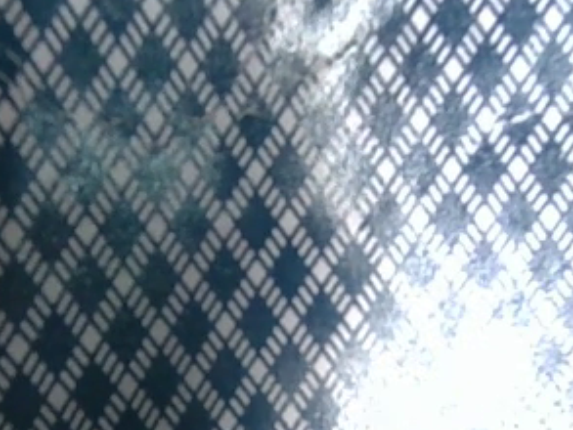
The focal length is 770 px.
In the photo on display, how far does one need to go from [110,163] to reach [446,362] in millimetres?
24

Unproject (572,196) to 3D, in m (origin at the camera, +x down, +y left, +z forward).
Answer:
(-0.001, -0.018, 0.050)

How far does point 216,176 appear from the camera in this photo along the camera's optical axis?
0.047 meters

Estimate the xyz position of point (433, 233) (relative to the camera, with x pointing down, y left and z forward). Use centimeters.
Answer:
(0.1, -0.9, 4.9)

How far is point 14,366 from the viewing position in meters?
0.043

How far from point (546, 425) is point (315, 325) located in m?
0.017

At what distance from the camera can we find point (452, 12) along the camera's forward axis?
0.161 ft

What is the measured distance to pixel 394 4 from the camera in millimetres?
48

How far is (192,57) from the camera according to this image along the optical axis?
1.82 inches

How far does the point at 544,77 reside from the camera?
5.0 cm

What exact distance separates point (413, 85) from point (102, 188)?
0.020 metres

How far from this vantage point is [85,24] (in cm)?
4.5

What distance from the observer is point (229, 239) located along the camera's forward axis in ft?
0.153

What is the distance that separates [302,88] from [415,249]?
0.48 inches

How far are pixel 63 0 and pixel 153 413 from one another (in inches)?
0.98

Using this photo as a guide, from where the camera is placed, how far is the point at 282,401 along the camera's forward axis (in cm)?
4.7

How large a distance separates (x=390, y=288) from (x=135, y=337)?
0.053ft

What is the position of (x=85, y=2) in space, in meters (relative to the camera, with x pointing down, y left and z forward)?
(-0.012, 0.012, 0.045)
